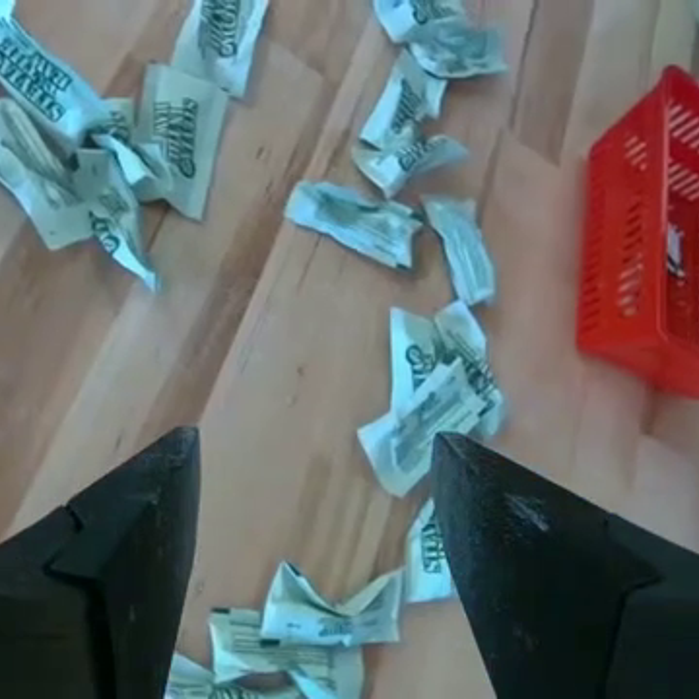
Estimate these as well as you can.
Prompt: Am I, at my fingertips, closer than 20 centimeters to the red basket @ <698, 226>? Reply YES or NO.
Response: NO.

